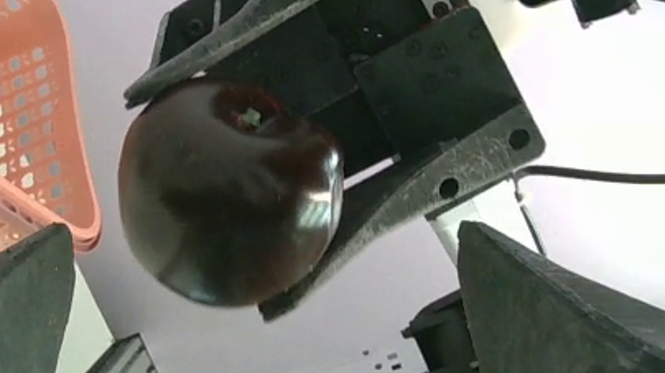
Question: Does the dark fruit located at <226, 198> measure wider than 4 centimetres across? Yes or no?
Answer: yes

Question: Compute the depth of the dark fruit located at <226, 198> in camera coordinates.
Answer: 15.6 centimetres

